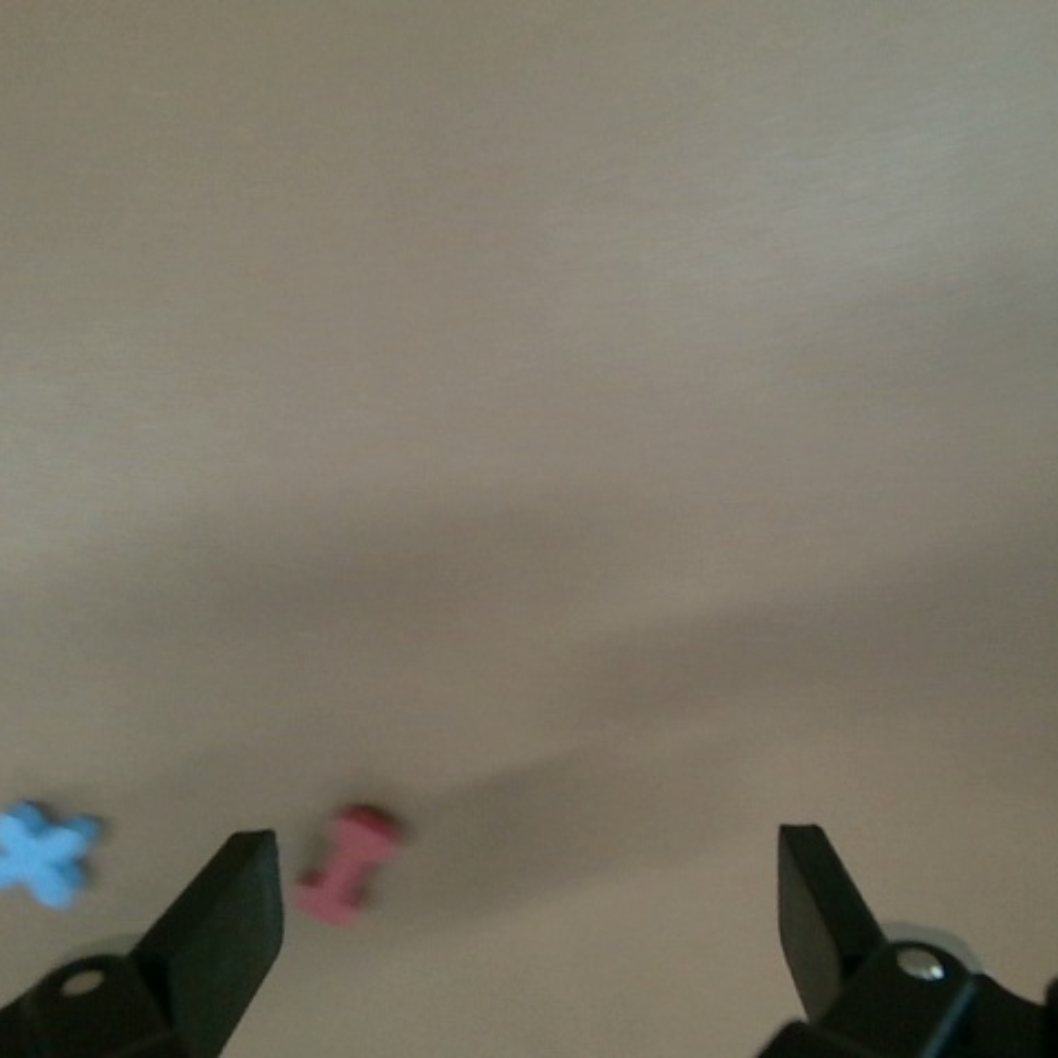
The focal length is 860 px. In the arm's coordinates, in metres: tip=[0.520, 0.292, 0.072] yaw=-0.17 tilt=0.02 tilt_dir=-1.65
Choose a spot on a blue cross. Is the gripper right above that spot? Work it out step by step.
Blue cross: at (38, 854)
Where the gripper would land: (542, 707)
Gap right in the image ≈ -0.140 m
Gap up in the image ≈ -0.037 m
Image right, in the arm's axes = (cos(yaw), sin(yaw)) = (cos(-0.17), sin(-0.17)) = (0.986, -0.169)
Image up, in the arm's axes = (-sin(yaw), cos(yaw)) = (0.169, 0.986)
Move = gap right · image right + gap up · image up = -0.140 · (0.986, -0.169) + (-0.037) · (0.169, 0.986) = (-0.144, -0.013) m
New position = tip + move = (0.520, 0.292) + (-0.144, -0.013) = (0.376, 0.279) m
Distance to move = √((-0.144)² + (-0.013)²) = 0.145 m
Lined up (within 0.02 m)? 0.145 ≥ 0.02, so no
